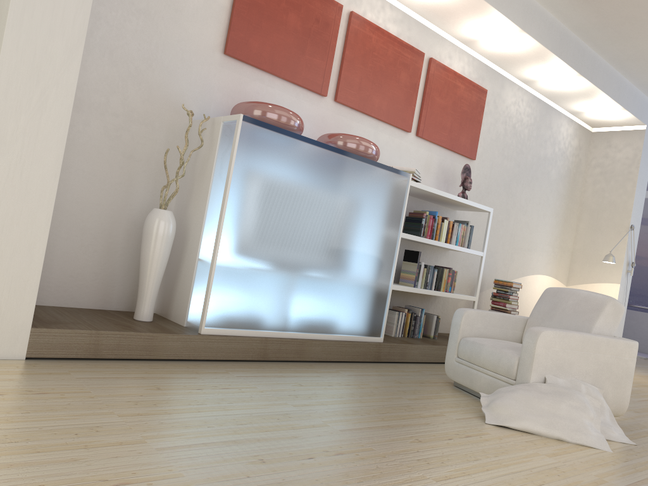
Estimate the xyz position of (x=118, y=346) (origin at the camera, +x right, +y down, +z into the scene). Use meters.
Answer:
(-1.14, 0.57, 3.11)

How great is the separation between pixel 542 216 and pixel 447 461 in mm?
5599

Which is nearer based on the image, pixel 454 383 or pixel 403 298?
pixel 454 383

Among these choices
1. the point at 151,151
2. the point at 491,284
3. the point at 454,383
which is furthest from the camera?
the point at 491,284

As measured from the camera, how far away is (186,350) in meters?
3.39

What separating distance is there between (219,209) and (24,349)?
1340 millimetres

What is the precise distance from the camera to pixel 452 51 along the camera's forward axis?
5.83 metres

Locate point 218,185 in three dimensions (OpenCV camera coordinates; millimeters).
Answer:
(-675, -371, 3594)

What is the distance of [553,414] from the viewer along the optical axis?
125 inches

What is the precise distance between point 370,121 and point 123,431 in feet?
12.3

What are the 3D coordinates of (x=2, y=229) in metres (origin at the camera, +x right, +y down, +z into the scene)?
(-1.54, -0.07, 2.69)

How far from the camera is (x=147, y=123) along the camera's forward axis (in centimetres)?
382

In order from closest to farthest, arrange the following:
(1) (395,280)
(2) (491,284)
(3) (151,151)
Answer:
(3) (151,151), (1) (395,280), (2) (491,284)

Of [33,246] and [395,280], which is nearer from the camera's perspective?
[33,246]

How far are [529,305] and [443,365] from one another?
2.88 m

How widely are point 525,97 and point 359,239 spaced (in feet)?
12.3

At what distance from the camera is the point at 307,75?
461cm

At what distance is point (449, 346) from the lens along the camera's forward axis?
166 inches

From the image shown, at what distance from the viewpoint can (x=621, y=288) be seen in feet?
24.5

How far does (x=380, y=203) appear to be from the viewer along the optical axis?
439cm

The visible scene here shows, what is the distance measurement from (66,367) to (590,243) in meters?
7.08

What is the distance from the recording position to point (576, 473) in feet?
8.38

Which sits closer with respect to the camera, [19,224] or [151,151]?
[19,224]
